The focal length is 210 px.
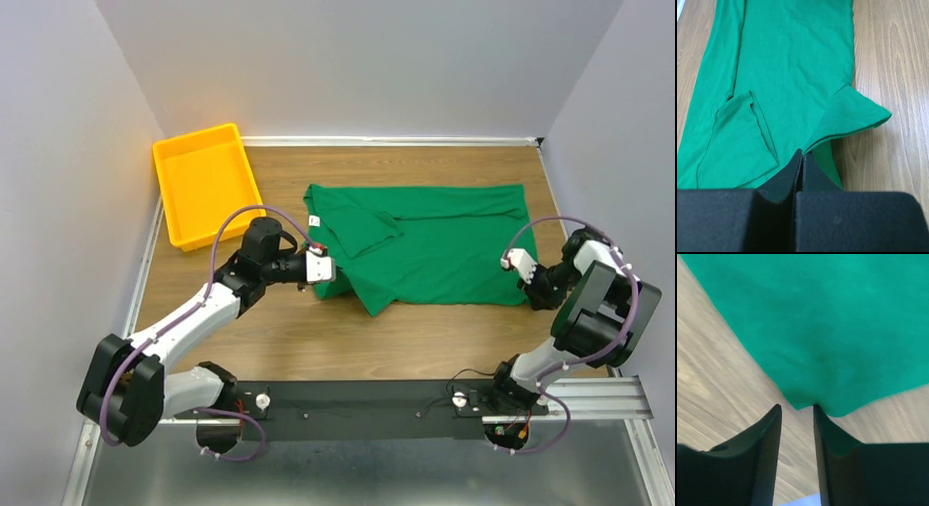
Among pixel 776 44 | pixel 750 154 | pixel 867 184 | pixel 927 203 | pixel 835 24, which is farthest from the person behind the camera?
pixel 776 44

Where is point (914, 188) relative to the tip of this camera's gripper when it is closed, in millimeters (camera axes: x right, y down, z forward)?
(137, 59, 96)

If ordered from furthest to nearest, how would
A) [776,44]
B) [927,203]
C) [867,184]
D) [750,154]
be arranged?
1. [776,44]
2. [750,154]
3. [867,184]
4. [927,203]

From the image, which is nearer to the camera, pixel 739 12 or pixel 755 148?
pixel 755 148

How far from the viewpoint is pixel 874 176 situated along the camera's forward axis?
269mm

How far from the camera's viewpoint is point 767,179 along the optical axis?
32.7 centimetres

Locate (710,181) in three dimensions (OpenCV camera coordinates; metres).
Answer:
(-0.164, 0.097, 0.369)

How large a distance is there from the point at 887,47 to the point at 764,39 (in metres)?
0.257

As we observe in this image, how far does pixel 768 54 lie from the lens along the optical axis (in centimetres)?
42.5

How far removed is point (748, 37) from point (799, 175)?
17.75 inches

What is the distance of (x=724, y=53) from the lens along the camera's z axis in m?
0.481

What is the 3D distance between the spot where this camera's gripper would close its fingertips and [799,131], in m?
0.189

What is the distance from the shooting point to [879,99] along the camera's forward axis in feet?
0.998

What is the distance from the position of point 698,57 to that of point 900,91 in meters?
0.487

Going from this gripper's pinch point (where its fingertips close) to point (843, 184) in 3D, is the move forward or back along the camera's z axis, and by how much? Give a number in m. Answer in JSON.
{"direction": "forward", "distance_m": 0.133}

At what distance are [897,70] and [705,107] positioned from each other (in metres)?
0.379

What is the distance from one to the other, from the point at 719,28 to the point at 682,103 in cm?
20.7

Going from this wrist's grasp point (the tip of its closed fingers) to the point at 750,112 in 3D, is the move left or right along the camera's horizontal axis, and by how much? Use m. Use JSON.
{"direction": "left", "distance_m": 0.099}

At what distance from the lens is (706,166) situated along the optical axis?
382 mm

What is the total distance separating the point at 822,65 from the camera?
1.194ft

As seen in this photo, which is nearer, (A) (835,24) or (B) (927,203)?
(B) (927,203)

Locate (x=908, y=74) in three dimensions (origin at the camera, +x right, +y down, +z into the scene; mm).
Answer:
(157, -76, 299)

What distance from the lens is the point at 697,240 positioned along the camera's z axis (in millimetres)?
30

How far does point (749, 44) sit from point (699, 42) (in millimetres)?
184

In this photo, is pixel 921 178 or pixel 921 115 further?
pixel 921 115

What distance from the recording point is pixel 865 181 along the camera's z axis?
0.271m

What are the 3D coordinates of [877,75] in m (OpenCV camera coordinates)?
(0.117, -0.079, 0.318)
